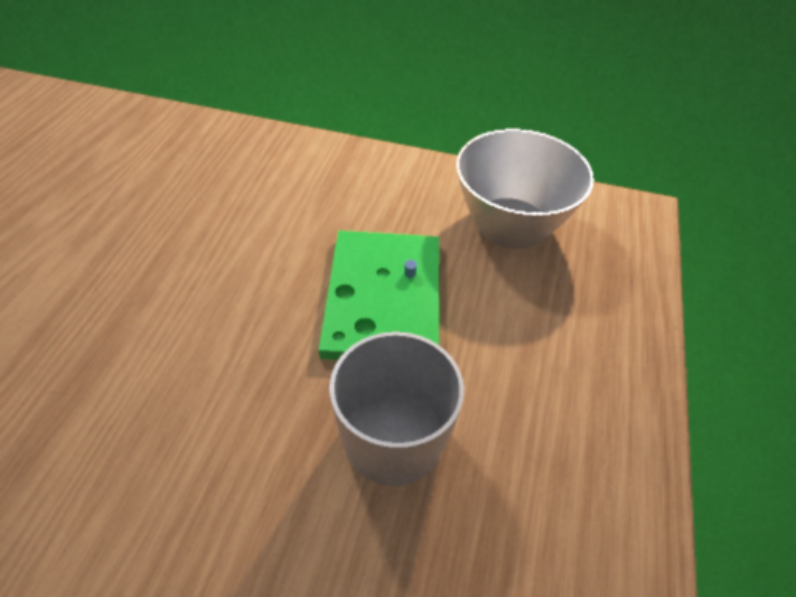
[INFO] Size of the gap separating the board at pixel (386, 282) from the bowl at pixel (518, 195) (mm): 34 mm
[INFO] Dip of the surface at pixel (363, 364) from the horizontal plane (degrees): 85 degrees
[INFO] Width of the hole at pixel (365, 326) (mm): 17 mm
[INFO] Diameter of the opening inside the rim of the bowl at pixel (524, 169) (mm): 113 mm
